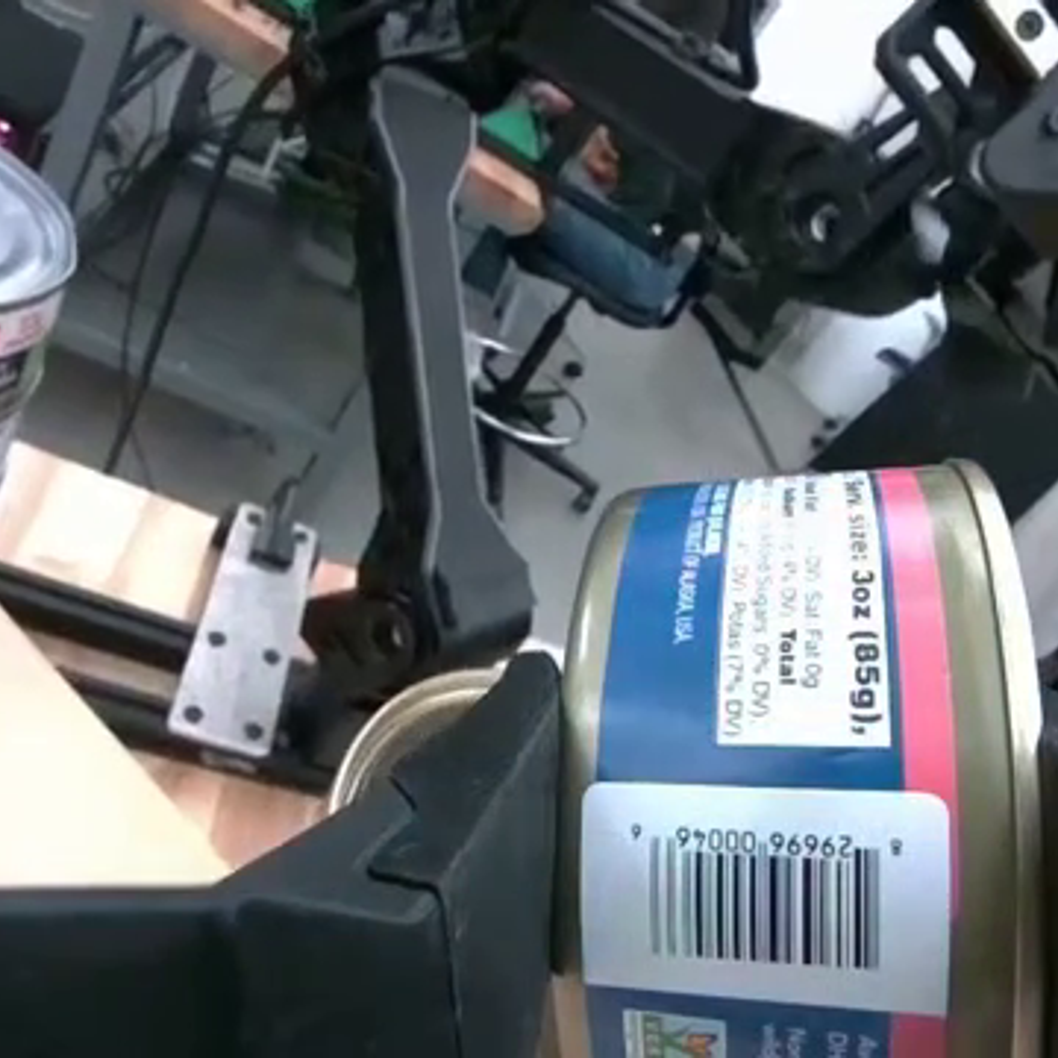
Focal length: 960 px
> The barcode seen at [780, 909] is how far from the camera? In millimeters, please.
82
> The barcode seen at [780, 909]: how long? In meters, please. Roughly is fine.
0.02
